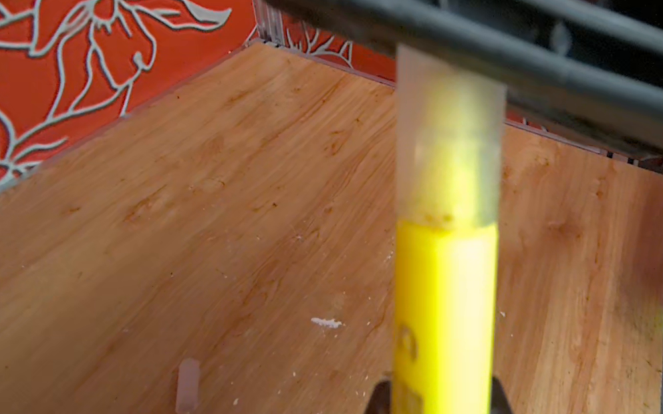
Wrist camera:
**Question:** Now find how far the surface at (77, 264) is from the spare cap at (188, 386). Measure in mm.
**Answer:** 191

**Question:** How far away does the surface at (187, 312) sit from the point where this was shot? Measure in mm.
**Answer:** 472

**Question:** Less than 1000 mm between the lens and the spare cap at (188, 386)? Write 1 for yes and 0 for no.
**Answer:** 1

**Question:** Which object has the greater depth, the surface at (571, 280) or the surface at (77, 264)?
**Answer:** surface at (77, 264)

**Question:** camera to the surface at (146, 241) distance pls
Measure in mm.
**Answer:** 535

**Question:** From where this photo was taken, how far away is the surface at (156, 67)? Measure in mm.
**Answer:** 741

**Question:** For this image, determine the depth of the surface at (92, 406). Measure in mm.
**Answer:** 425

